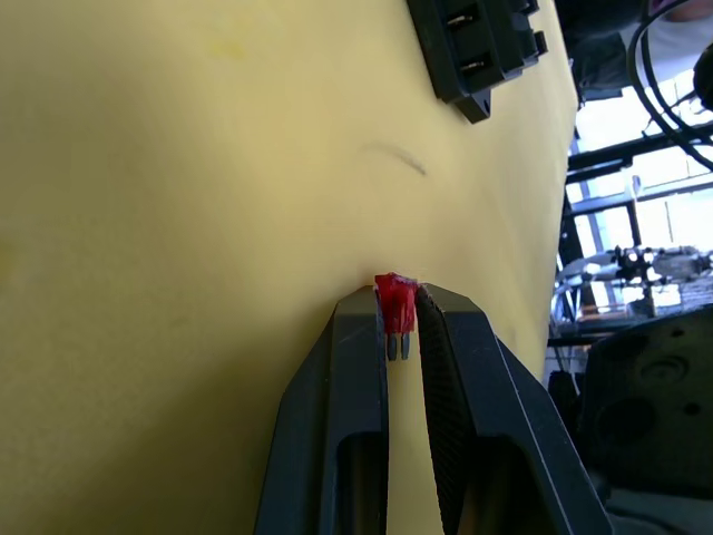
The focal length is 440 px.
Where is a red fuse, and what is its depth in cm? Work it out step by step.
Pixel: (396, 304)
Endpoints: (395, 274), (403, 359)
Size in the image = √((403 − 395)² + (359 − 274)²) = 85 px
True size ≈ 2.0 cm
Depth = focal length × true size ÷ size in the image = 440 × 2.0 ÷ 85 = 10.4 cm
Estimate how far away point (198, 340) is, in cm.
6.5
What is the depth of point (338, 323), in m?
0.079
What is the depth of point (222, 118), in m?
0.074
